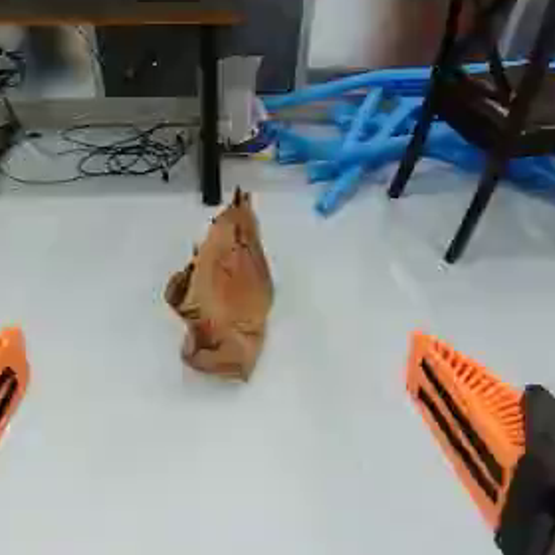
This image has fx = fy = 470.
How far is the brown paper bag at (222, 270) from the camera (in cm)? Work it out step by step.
True span ≈ 44.8 cm
Endpoints: (203, 371), (239, 190)
Apparent span = √((239 − 203)² + (371 − 190)²) = 185 px
Depth = focal length × true span / apparent span = 470 × 44.8 / 185 = 113.8 cm
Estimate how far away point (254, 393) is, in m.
1.128
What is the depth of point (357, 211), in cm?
167.6
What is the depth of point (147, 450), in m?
1.022
